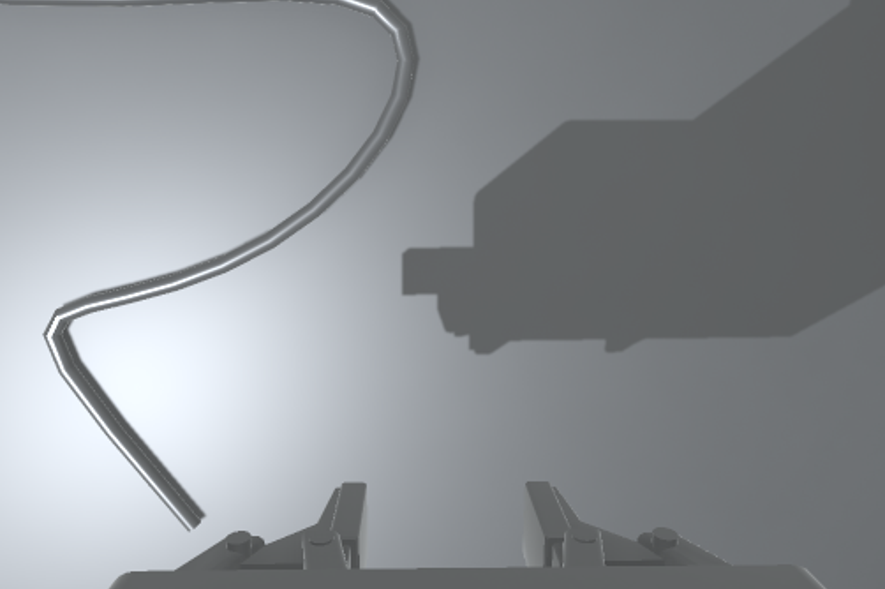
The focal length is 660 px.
Q1. What's the distance to the point at (455, 341) from the camera position?
A1. approximately 0.220 m

Q2. Looking at the image, how far left or right of the fingertips is the point at (32, 284)?
A2. left 0.129 m

Q3. How far forward along the approach axis does the point at (882, 175) sit relative to the gripper's fingertips?
A3. approximately 0.081 m

